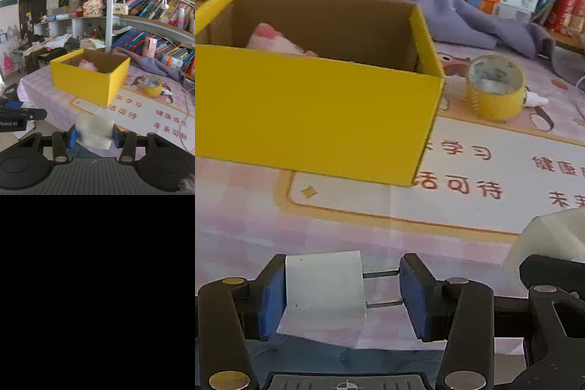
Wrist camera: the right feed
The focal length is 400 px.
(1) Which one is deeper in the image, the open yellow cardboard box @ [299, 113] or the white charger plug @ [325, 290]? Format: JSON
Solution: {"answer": "open yellow cardboard box"}
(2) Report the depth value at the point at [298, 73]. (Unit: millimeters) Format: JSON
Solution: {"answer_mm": 292}
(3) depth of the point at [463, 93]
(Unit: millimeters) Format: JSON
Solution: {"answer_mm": 555}
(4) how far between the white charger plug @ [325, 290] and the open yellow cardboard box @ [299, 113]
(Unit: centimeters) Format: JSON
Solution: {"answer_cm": 21.7}
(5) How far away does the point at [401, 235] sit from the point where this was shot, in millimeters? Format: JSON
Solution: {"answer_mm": 336}
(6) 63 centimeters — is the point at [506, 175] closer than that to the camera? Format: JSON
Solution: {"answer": true}
